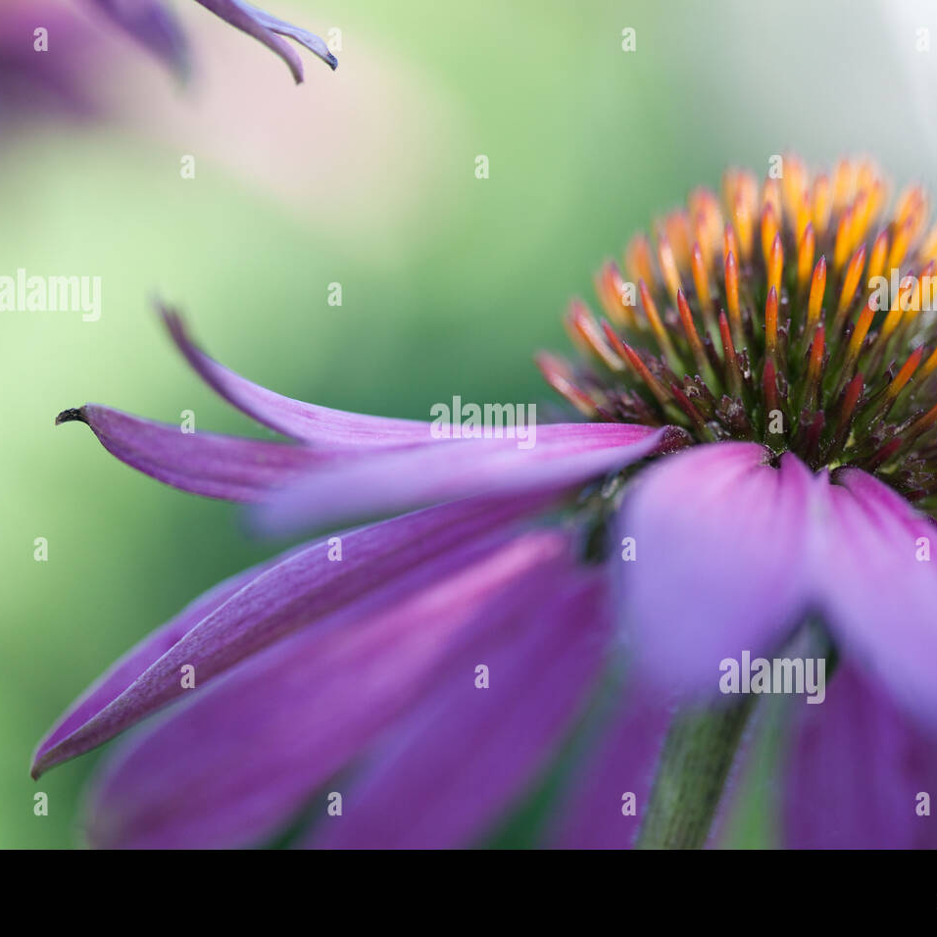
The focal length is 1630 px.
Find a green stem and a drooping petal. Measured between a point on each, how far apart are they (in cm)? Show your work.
Green stem: at (694, 776), depth ≈ 11.4 cm
Drooping petal: at (296, 607), depth ≈ 10.9 cm
Gap in the image plane ≈ 3.0 cm
Depth gap = 11.4 - 10.9 = 0.5 cm
Total distance = √(gap in the image plane² + depth gap²) = √(3.0² + 0.5²) = 3.0 cm
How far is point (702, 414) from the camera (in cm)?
12.5
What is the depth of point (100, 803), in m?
0.12
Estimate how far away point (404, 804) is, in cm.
12.7
